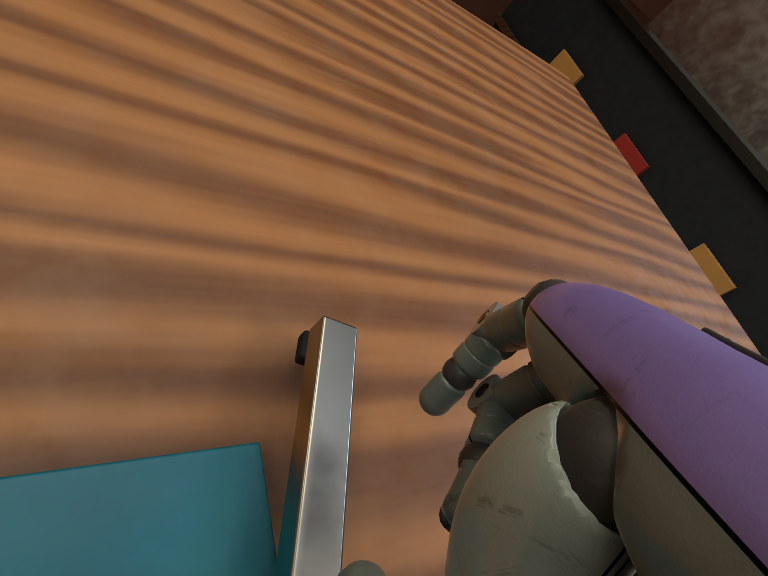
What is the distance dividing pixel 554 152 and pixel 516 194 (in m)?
0.241

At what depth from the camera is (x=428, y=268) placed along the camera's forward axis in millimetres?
393

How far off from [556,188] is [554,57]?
2.069 m

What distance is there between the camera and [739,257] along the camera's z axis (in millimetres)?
1682

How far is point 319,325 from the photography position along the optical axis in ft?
0.799

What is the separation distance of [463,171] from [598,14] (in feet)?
7.299

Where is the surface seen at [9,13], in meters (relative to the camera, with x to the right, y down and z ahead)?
(-0.233, -0.171, 0.286)

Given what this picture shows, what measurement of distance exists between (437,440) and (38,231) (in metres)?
0.251

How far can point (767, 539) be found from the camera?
4.8 centimetres

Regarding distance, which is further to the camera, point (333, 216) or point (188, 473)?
point (333, 216)

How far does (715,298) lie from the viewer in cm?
84.8

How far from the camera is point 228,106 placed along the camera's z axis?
35.7cm

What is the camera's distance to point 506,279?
1.499ft

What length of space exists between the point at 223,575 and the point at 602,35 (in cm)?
260.8

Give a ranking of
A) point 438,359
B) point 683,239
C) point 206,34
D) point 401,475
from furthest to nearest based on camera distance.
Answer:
point 683,239
point 206,34
point 438,359
point 401,475

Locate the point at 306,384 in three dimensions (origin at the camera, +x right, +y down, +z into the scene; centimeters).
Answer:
(-3.8, 4.8, 22.8)

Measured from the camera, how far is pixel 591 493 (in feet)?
0.235

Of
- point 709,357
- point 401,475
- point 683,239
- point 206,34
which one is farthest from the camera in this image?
point 683,239

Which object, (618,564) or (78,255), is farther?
(78,255)

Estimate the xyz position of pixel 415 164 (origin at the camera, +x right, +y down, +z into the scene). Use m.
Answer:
(0.033, -0.128, 0.477)

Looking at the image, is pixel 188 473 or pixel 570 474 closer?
pixel 570 474

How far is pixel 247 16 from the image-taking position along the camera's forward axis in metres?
0.444

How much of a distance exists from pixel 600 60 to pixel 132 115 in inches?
94.61
